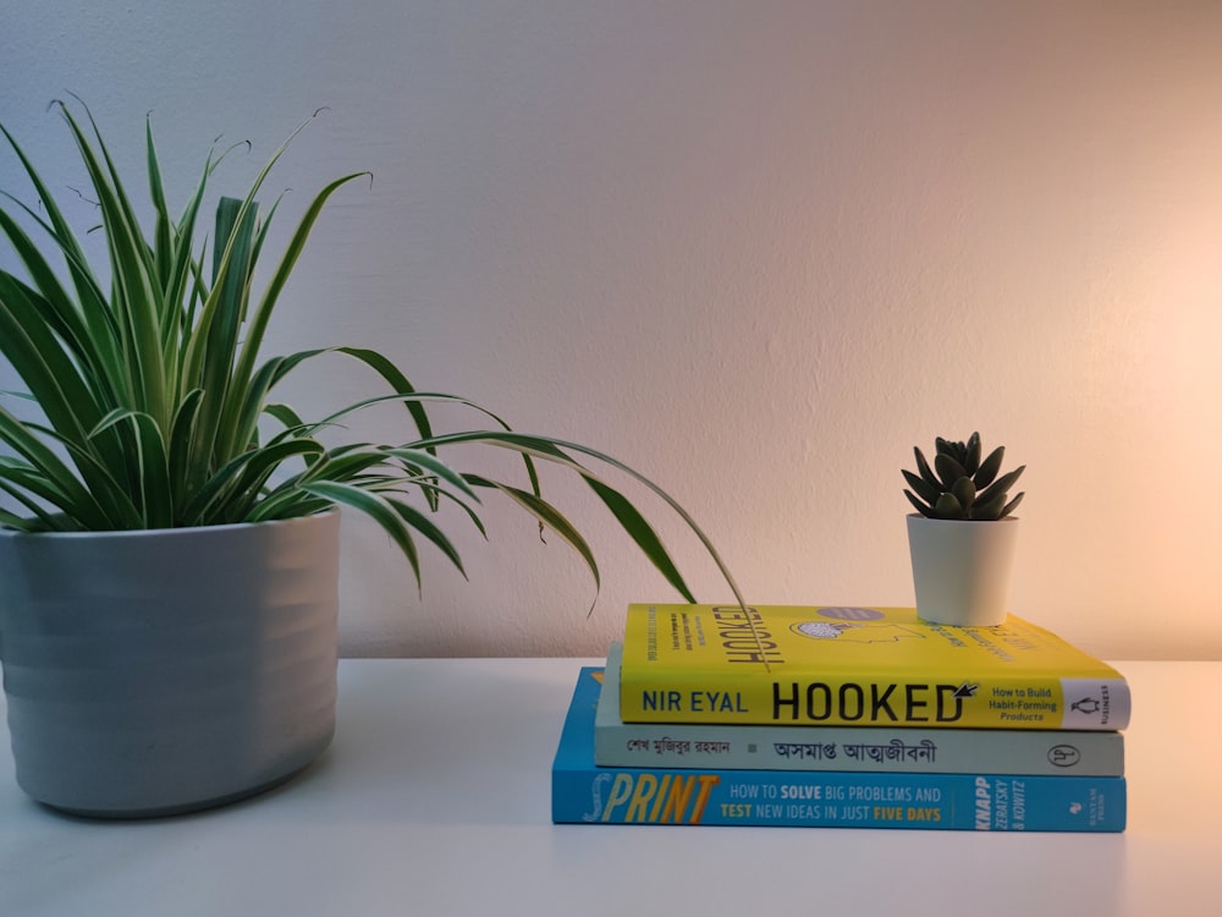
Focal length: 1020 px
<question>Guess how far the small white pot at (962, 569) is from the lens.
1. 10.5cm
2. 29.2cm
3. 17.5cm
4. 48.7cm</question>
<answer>4.</answer>
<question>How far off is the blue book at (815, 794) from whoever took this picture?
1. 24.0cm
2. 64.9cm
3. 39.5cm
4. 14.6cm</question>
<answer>3.</answer>
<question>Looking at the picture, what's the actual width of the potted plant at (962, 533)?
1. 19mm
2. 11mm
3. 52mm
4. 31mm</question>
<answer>3.</answer>
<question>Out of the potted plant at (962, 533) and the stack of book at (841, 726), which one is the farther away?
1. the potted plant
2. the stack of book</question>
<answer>1.</answer>
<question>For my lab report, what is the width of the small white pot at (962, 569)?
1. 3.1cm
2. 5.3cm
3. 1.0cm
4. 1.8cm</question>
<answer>2.</answer>
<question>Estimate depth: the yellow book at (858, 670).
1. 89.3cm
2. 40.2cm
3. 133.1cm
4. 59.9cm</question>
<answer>2.</answer>
